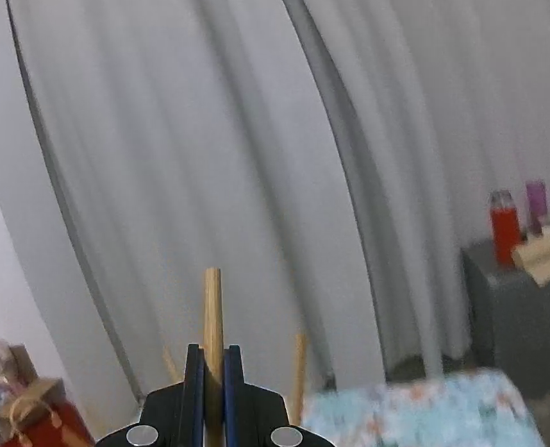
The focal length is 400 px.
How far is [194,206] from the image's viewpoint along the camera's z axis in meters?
1.26

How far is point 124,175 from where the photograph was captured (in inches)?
50.68

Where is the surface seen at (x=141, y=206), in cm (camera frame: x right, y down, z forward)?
(-45.3, -6.2, 129.9)

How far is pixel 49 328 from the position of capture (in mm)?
1155

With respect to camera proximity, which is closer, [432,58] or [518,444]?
[518,444]

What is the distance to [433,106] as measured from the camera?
107.7 centimetres

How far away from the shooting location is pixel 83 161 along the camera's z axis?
1326 millimetres

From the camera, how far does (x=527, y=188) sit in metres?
1.05

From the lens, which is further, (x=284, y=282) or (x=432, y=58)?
(x=284, y=282)

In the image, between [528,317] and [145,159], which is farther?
[145,159]

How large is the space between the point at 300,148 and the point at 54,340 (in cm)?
103.2

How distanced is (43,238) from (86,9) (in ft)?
2.84

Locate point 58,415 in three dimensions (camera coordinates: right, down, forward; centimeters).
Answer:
(-74.4, 66.5, 110.0)

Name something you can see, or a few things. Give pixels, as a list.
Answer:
- chopstick (212, 329)

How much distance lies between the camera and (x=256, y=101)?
1.16m

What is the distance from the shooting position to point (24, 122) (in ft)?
4.07

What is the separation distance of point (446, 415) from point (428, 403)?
0.113ft

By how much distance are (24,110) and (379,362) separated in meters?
1.55
